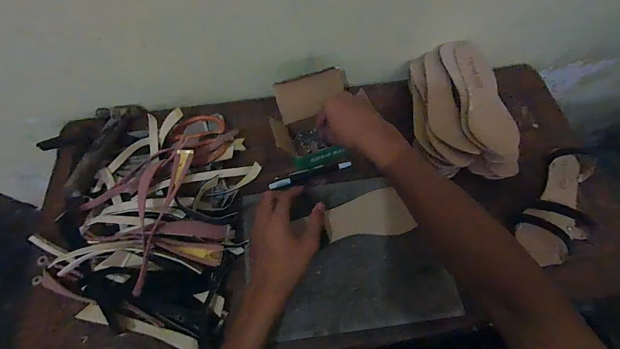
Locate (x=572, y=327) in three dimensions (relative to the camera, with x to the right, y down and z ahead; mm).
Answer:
(229, 134, 262)

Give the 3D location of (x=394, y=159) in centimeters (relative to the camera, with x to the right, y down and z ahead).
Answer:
(10.8, -1.9, 38.4)

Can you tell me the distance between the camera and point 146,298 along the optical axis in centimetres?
40.1

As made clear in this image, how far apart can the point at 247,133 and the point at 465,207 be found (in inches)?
15.08

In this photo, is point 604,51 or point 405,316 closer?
point 405,316

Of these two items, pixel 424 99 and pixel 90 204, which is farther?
pixel 424 99

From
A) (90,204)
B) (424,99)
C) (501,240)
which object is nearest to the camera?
(501,240)

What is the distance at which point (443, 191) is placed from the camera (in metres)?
0.347

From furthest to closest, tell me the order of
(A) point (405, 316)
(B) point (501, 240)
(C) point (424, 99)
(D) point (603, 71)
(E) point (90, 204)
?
(D) point (603, 71) → (C) point (424, 99) → (E) point (90, 204) → (A) point (405, 316) → (B) point (501, 240)

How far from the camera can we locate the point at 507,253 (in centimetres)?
30.1

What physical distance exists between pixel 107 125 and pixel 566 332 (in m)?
0.663

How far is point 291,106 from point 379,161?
0.597ft

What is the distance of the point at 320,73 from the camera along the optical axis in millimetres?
486

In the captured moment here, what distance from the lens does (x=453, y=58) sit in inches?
21.34

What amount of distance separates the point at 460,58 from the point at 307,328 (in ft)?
1.682

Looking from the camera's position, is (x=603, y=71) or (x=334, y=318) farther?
(x=603, y=71)

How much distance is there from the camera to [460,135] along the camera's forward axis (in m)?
0.493

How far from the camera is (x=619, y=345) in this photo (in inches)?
27.72

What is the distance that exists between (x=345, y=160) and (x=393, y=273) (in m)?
0.200

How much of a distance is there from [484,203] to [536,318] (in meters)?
0.320

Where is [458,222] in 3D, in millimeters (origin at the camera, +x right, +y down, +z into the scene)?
(166, 54, 334)

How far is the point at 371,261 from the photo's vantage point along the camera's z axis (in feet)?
1.456

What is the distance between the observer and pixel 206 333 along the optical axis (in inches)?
15.43
